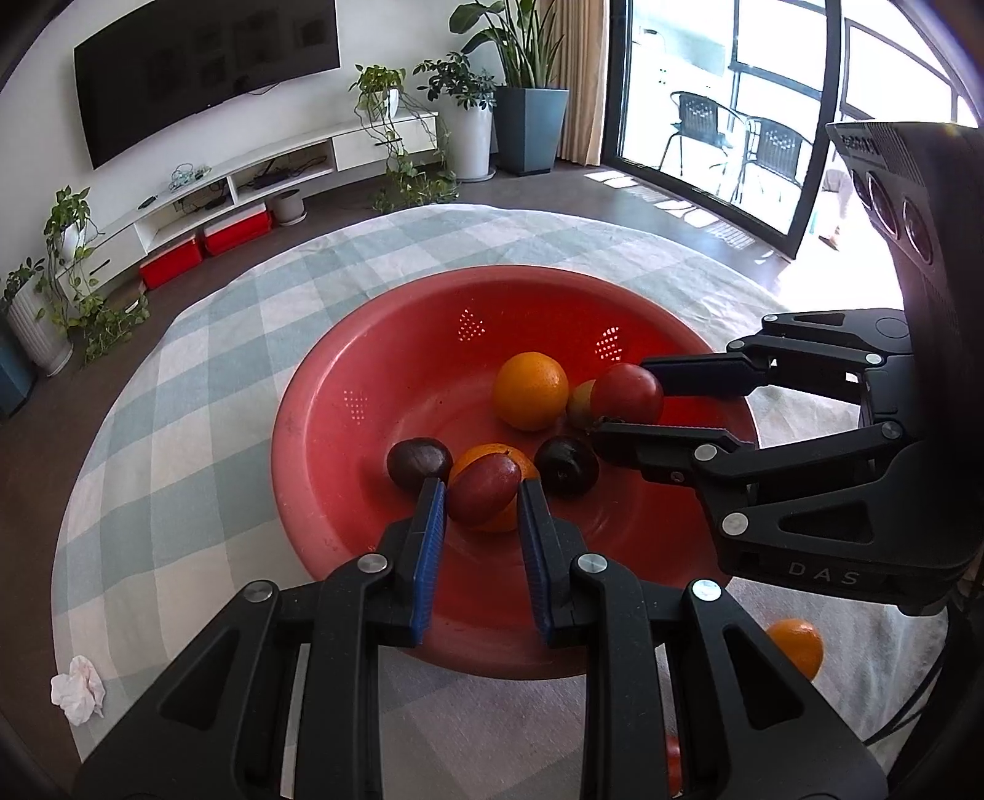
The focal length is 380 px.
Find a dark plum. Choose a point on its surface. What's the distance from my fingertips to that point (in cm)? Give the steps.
Where the fingertips would meet: pixel (479, 493), depth ~ 13.1 cm
Dark plum: pixel (419, 463), depth ~ 15.7 cm
Forward = object depth - fingertip depth = 15.7 - 13.1 = 2.6 cm
Right of the fingertips ~ -2.5 cm
Down from the fingertips ~ -0.6 cm
Total distance = sqrt(forward**2 + right**2 + down**2) = sqrt(2.6**2 + (-2.5)**2 + (-0.6)**2) = 3.7 cm
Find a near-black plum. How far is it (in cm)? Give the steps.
Position in the image: (566, 464)
Edges: (557, 436), (579, 495)
Span in pixels = sqrt((579 - 557)**2 + (495 - 436)**2) = 63 px
Real span ~ 2.8 cm
Depth = focal length * real span / span in pixels = 380 * 2.8 / 63 = 16.9 cm
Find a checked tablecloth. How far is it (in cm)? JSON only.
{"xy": [203, 381], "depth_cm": 22.7}
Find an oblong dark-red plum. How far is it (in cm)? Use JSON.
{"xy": [483, 490], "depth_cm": 11.6}
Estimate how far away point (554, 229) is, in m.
0.364
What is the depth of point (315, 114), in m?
1.414
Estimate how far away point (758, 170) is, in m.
1.487
